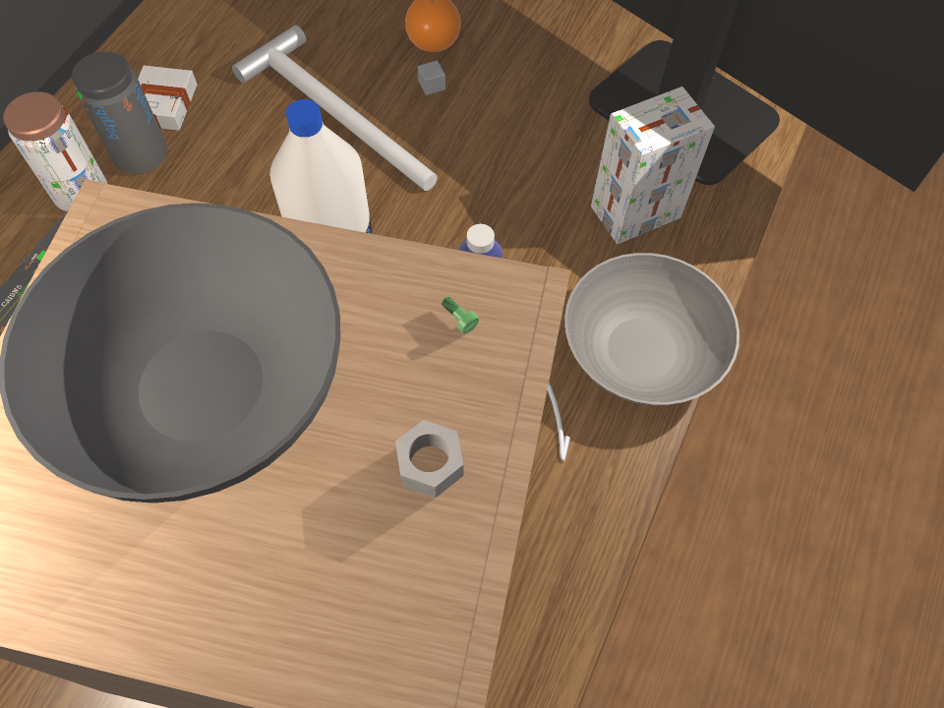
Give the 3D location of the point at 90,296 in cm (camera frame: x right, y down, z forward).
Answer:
(-24.6, -3.7, 55.9)

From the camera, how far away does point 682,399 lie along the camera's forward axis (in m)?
0.915

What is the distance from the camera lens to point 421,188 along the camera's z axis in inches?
43.95

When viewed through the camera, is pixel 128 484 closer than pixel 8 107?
Yes

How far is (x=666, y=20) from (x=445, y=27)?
294 mm

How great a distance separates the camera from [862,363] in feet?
5.837

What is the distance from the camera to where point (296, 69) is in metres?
1.176

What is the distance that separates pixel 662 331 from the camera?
1.017m

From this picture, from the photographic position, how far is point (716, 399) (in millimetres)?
1737

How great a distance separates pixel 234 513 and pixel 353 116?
73.4 centimetres

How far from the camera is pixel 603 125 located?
1.169 meters

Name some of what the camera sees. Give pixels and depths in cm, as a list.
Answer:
- bowl (170, 353): 57.5 cm
- box (650, 163): 95.4 cm

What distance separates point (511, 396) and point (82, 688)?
1.842ft

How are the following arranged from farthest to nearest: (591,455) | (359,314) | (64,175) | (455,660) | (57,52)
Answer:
(57,52) > (64,175) > (591,455) > (359,314) > (455,660)

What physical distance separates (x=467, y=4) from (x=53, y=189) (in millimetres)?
632

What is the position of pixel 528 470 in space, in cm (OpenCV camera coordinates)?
(3.5, 7.3, 54.4)

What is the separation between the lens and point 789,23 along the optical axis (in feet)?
3.168

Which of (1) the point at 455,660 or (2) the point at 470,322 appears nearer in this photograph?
(1) the point at 455,660
